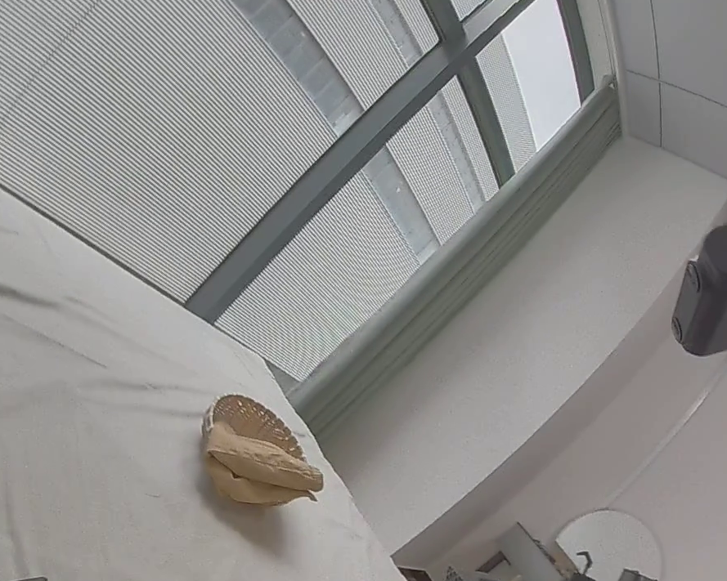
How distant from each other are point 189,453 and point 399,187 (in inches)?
60.79

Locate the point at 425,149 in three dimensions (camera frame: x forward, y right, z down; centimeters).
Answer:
(195.9, 29.5, -63.8)

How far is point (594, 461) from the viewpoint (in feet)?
7.838

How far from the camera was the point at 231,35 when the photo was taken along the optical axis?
51.02 inches

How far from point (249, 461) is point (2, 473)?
1.378 ft

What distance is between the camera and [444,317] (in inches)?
92.20

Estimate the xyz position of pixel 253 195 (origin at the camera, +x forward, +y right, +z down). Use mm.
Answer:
(1640, -417, -384)

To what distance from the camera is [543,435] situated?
6.939 ft

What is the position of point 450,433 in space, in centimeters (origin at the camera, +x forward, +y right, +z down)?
(212.9, 46.6, 71.2)

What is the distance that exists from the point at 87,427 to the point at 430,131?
183.5 centimetres

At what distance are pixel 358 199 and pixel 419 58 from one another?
676 mm

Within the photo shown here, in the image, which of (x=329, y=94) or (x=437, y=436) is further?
(x=437, y=436)

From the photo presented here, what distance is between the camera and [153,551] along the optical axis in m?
0.439

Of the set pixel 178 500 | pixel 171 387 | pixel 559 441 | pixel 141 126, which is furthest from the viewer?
pixel 559 441

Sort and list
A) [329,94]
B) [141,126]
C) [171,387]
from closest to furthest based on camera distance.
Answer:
[171,387] → [141,126] → [329,94]

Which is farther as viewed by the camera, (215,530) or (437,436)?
(437,436)

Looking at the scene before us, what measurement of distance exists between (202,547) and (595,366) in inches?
82.12

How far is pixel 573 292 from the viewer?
7.471 feet

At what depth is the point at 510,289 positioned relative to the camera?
239.9 centimetres

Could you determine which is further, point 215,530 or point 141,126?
point 141,126

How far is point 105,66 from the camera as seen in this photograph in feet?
3.564

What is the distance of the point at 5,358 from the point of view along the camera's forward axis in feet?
1.537

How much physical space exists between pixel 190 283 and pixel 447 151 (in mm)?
1337
